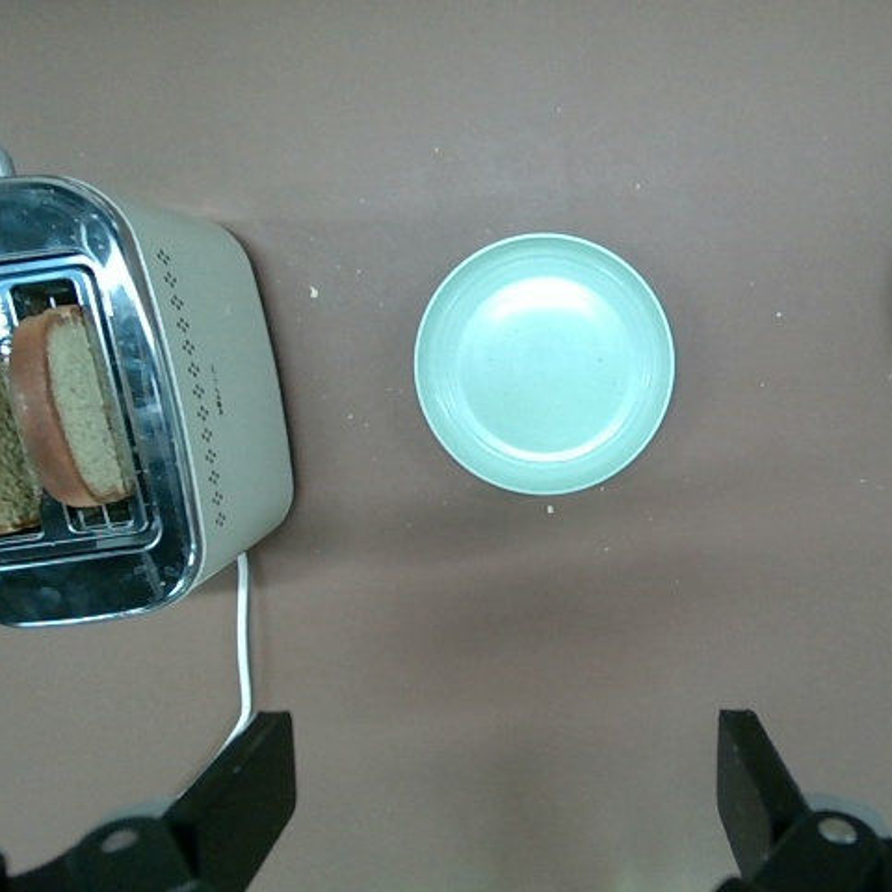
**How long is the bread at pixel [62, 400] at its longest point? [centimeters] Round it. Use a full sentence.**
End to end, the bread at pixel [62, 400] spans about 10 cm.

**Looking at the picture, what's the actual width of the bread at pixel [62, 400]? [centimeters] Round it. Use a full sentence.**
A grasp on the bread at pixel [62, 400] requires a jaw opening of about 5 cm.

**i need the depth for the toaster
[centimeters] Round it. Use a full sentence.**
Seen from the camera, the toaster lies at a depth of 41 cm.

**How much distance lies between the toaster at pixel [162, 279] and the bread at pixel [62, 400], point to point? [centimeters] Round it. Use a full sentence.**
The bread at pixel [62, 400] lies at a distance from the toaster at pixel [162, 279] of about 9 cm.

